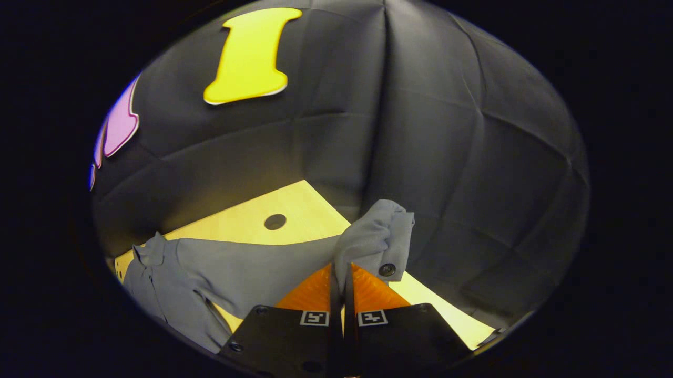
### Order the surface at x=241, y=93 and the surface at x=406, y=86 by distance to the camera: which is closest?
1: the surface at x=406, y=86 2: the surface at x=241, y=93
2

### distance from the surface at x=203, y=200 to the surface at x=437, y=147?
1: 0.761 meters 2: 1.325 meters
1

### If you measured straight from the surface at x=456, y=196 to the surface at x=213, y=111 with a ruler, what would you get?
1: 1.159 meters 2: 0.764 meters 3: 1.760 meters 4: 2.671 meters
2

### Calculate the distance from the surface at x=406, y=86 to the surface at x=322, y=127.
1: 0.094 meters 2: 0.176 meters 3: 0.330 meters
3

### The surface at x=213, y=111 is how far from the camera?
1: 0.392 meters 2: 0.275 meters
2

